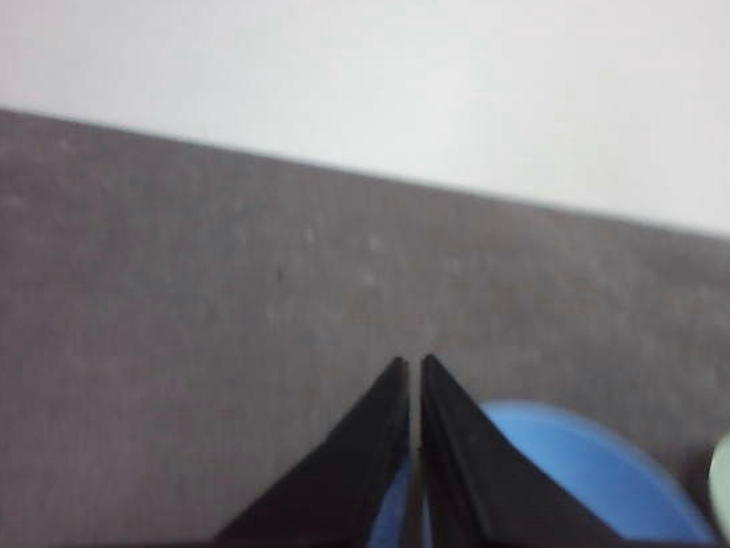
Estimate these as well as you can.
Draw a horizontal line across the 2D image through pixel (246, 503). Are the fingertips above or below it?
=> above
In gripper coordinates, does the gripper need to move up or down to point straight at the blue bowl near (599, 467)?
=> down
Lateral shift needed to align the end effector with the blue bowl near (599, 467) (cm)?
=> 9.6 to the right
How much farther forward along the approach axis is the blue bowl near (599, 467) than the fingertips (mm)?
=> 153
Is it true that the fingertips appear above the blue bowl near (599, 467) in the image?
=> yes
